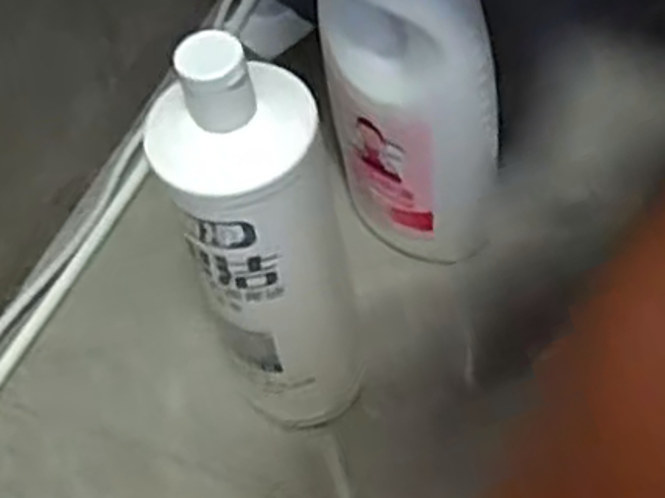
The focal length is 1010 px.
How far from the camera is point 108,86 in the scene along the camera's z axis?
2.365 ft

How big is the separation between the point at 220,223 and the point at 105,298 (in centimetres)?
24.9

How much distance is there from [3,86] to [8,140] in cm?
3.5

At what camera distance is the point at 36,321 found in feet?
2.116

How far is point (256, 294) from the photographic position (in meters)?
0.471

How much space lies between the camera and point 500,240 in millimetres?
643

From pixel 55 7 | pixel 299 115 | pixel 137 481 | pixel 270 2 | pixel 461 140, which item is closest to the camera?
pixel 299 115

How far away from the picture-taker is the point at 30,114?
0.656 metres

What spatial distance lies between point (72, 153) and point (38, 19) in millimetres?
100

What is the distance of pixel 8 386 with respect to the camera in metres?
0.627

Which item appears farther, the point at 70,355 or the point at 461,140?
the point at 70,355

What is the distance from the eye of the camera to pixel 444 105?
51.6 centimetres

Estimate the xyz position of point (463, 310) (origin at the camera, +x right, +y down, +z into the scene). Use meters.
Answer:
(0.082, 0.038, 0.635)

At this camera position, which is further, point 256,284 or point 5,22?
point 5,22

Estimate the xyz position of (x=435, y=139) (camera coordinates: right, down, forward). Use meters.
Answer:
(0.055, -0.058, 0.532)

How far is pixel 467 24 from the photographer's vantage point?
0.486 m

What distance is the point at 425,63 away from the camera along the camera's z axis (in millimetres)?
495

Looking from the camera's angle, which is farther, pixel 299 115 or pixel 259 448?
pixel 259 448

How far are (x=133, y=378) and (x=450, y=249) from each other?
209 mm

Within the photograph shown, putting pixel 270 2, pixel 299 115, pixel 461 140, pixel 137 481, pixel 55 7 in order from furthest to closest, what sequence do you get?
1. pixel 270 2
2. pixel 55 7
3. pixel 137 481
4. pixel 461 140
5. pixel 299 115

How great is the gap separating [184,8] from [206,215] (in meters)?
0.402

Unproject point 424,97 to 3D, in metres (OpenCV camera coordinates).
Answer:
(0.047, -0.078, 0.510)

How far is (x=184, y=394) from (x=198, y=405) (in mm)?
12
